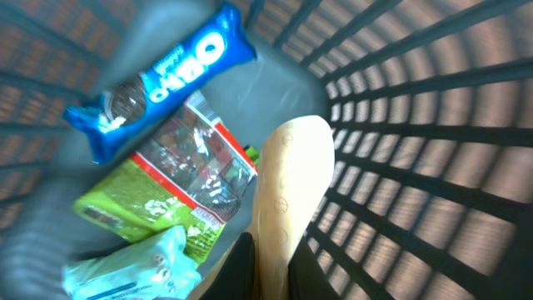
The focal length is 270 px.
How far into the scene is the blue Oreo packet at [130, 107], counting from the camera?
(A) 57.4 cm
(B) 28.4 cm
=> (B) 28.4 cm
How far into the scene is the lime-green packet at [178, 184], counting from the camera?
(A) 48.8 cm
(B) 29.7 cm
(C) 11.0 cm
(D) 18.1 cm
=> (B) 29.7 cm
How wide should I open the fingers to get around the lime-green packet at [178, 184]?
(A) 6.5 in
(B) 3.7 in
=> (A) 6.5 in
